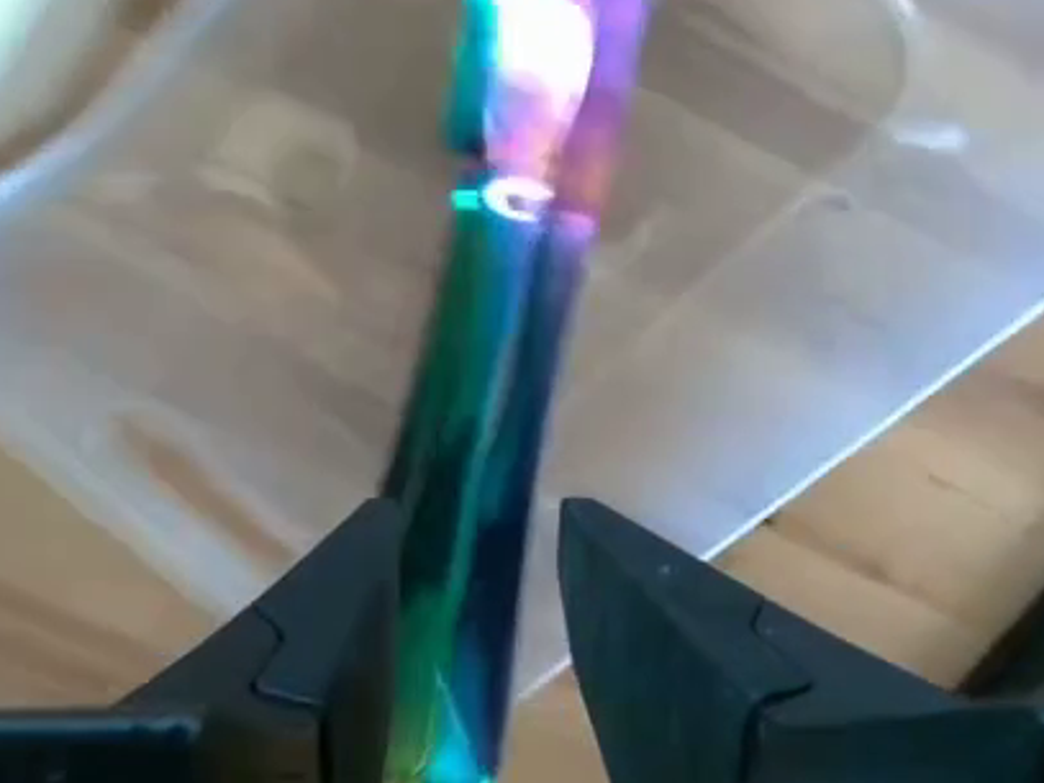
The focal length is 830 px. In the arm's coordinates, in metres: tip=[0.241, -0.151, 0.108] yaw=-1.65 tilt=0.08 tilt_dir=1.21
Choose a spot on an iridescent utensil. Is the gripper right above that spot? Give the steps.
Iridescent utensil: pixel (504, 309)
Going straight down, the gripper lands at: (488, 402)
Offset right in the image ≈ 0.002 m
Offset up in the image ≈ 0.016 m
Image right, in the arm's axes = (cos(yaw), sin(yaw)) = (cos(-1.65), sin(-1.65)) = (-0.079, -0.997)
Image up, in the arm's axes = (-sin(yaw), cos(yaw)) = (0.997, -0.079)
Move = offset right * image right + offset up * image up = 0.002 * (-0.079, -0.997) + 0.016 * (0.997, -0.079) = (0.016, -0.003) m
New position = tip + move = (0.241, -0.151) + (0.016, -0.003) = (0.257, -0.154) m
Distance to move = sqrt(0.016^2 + (-0.003)^2) = 0.016 m
Lined up (within 0.02 m)? 0.016 < 0.02, so yes
